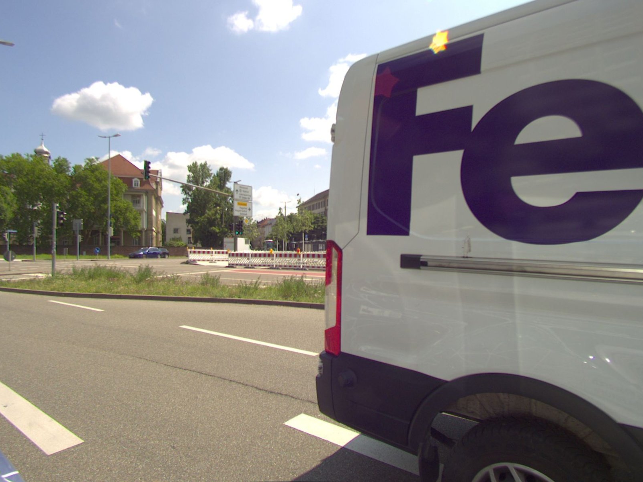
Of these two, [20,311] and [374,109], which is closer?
[374,109]

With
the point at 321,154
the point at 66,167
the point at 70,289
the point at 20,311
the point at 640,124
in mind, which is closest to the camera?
the point at 640,124

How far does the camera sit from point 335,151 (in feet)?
7.17

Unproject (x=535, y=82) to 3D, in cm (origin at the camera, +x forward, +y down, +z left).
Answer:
(165, -62, -85)

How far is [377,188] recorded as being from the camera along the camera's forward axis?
6.81ft

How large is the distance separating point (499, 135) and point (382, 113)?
579 mm

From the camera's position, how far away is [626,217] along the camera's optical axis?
4.86 feet

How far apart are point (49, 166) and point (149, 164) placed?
63.2m

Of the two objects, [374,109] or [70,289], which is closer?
[374,109]

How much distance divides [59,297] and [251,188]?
68.1ft

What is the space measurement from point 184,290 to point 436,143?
11275 mm

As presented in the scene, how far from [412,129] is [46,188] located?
283 ft

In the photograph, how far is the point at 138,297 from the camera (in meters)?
10.4

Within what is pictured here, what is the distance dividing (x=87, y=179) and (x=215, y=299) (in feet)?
250

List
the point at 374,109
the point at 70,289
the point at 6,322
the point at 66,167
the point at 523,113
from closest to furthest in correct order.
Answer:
the point at 523,113 → the point at 374,109 → the point at 6,322 → the point at 70,289 → the point at 66,167

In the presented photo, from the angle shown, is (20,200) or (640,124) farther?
(20,200)

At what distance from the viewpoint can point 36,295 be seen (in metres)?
11.5

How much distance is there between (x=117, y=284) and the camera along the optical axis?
43.3ft

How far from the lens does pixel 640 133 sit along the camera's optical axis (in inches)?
57.1

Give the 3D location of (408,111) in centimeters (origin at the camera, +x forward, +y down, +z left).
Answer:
(198, -62, -42)

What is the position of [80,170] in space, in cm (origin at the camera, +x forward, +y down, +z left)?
(7537, -1331, 4721)

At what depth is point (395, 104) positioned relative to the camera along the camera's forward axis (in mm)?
2054

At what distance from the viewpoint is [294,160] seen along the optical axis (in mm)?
2323
